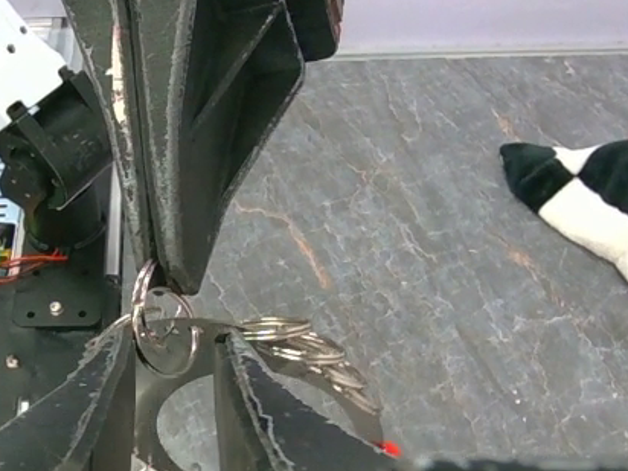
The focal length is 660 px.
> Please tell me the depth of the point at 584,267 as seen from the camera.
1: 100.1 centimeters 2: 59.7 centimeters
2
> Give the depth of the point at 427,128 relative to the camera.
1: 270.4 centimeters 2: 67.9 centimeters 3: 34.0 centimeters 4: 135.5 centimeters
2
> Is the gap between the camera and the point at 124,355 smaller than 16 centimeters?
1: Yes 2: No
1
> How distant is the point at 96,281 from the point at 590,328?
1: 38.8 centimeters 2: 19.0 centimeters 3: 55.4 centimeters 4: 27.1 centimeters
1
> Compare the depth of the point at 291,215 and the point at 404,110; which is closer to the camera?
1: the point at 291,215 2: the point at 404,110
1
> What is the true 3D distance from the point at 584,267 to the point at 427,128?
1: 39.1 centimeters 2: 19.1 centimeters
2
> So is the point at 590,328 further from the camera than 90 centimeters, would you say?
1: Yes 2: No
2
> Any idea how far the point at 291,215 is from the point at 404,110?
1: 29.5 centimeters 2: 18.4 centimeters 3: 47.3 centimeters 4: 11.5 centimeters
2
